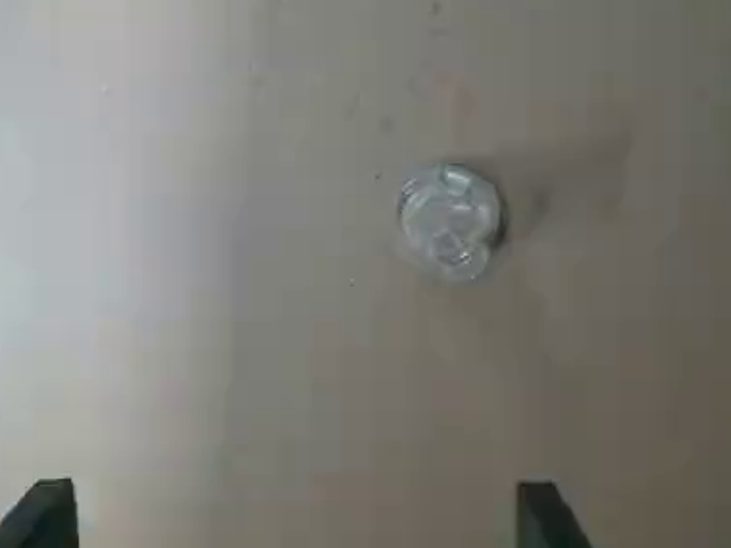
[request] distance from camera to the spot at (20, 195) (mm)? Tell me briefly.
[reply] 599 mm, roughly.
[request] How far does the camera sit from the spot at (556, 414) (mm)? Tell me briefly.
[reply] It's about 632 mm away.
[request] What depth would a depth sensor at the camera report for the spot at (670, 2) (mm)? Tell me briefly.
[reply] Estimated at 558 mm.
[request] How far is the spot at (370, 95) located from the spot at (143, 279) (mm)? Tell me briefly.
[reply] I'd say 240 mm.
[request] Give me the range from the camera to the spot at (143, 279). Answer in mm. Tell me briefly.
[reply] 612 mm from the camera.
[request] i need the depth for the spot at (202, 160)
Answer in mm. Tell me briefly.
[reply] Estimated at 590 mm.
